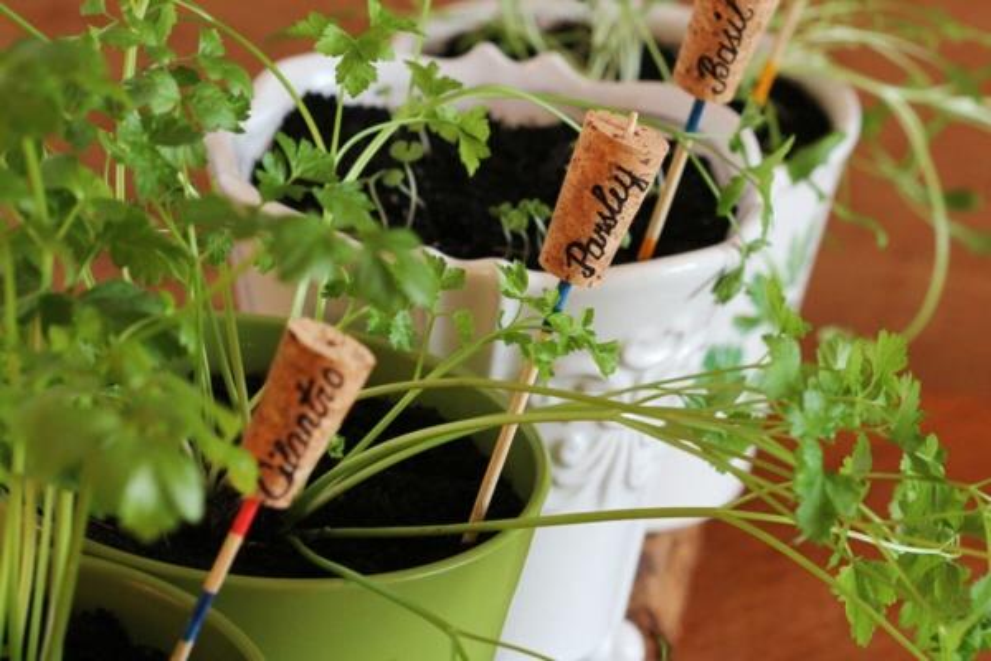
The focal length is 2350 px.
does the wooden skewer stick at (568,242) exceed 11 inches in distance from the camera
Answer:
yes
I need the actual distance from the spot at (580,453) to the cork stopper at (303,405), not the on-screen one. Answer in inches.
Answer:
8.1
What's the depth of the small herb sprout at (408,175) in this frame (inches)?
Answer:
28.5
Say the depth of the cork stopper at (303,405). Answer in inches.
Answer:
19.5
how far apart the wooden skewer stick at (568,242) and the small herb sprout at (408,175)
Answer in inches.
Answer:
6.1
